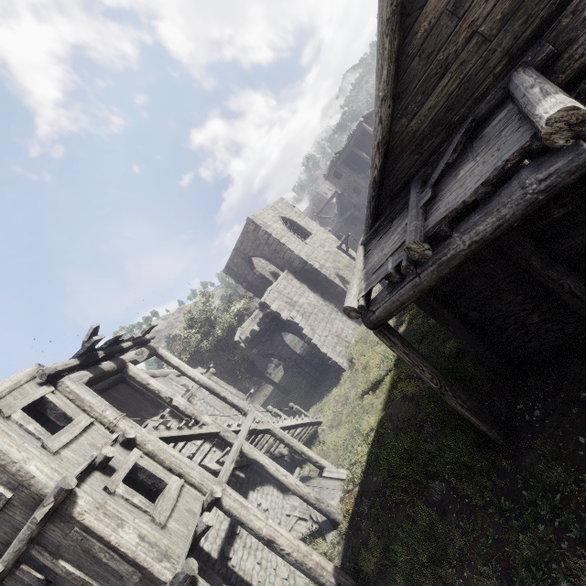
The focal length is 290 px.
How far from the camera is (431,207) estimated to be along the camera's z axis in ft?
17.8

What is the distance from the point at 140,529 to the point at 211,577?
3.61 meters

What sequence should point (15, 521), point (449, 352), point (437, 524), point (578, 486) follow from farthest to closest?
point (449, 352) > point (437, 524) > point (15, 521) > point (578, 486)

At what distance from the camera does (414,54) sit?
16.7 feet

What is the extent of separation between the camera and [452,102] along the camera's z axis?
5.36m

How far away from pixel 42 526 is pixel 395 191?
33.0 ft

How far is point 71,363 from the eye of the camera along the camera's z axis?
8.34 metres

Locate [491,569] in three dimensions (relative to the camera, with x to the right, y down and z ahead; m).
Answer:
(3.66, 5.09, 5.41)

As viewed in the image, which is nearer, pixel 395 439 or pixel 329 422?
pixel 395 439

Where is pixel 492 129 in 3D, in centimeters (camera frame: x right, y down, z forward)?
(326, -267, 479)

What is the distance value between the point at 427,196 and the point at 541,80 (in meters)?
2.05

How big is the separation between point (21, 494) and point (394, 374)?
40.9 feet

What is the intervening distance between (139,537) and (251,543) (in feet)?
18.0

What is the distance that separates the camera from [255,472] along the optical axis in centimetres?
1280

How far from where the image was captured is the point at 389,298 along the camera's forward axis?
5914 millimetres

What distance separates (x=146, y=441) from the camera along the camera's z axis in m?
7.86

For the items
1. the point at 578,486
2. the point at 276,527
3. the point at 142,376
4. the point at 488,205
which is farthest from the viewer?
the point at 142,376

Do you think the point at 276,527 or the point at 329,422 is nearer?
the point at 276,527

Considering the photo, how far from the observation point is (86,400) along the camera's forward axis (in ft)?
25.8

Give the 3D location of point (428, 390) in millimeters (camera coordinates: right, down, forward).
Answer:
(4494, 3245, 9750)

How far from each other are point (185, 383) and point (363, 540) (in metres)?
10.5

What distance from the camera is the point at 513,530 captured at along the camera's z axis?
5.42 meters

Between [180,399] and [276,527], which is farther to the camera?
[180,399]
